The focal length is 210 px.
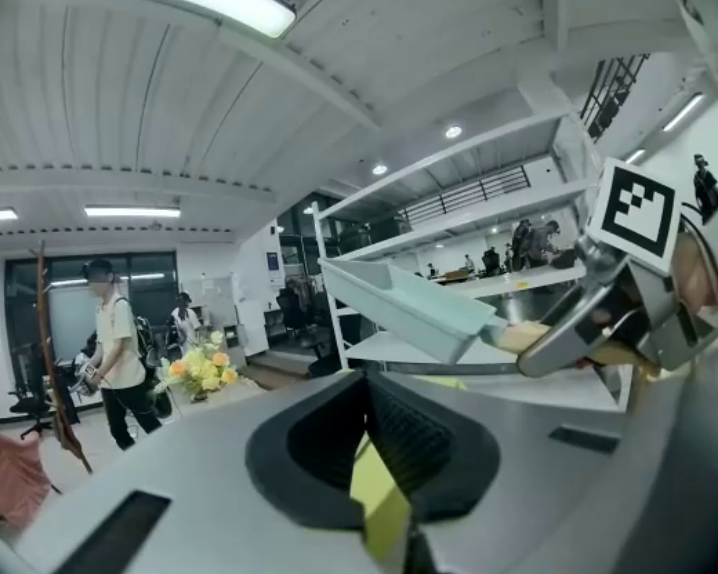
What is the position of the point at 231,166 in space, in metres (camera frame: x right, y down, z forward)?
(-1.555, -1.445, 2.043)

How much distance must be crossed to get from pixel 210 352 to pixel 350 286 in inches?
19.91

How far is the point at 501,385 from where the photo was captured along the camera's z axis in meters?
1.397

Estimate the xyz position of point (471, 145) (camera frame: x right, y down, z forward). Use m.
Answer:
(0.659, -0.812, 0.966)

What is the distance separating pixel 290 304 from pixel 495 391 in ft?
12.681

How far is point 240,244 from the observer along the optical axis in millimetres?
4264

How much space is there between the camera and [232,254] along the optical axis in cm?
411.5

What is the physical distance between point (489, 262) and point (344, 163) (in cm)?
518.8

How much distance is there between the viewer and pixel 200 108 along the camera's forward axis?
1129 mm

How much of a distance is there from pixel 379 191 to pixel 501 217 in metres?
0.877

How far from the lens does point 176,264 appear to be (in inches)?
129.31

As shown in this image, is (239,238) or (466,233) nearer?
(466,233)

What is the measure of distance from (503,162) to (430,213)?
21.037 feet

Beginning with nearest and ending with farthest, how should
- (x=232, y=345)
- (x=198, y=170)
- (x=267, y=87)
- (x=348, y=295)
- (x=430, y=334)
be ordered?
(x=430, y=334) → (x=348, y=295) → (x=267, y=87) → (x=198, y=170) → (x=232, y=345)

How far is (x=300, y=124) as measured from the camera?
171.7cm

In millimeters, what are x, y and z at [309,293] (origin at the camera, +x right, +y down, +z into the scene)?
(-1389, 185, 5817)

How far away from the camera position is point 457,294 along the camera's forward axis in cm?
29.0

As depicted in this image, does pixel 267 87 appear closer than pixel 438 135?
Yes

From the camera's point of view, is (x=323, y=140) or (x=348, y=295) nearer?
(x=348, y=295)

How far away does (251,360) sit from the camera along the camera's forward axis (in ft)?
11.837

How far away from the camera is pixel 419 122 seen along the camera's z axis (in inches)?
64.10

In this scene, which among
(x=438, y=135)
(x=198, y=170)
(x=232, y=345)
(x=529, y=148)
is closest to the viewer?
(x=529, y=148)

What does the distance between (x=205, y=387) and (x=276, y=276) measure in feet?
15.804
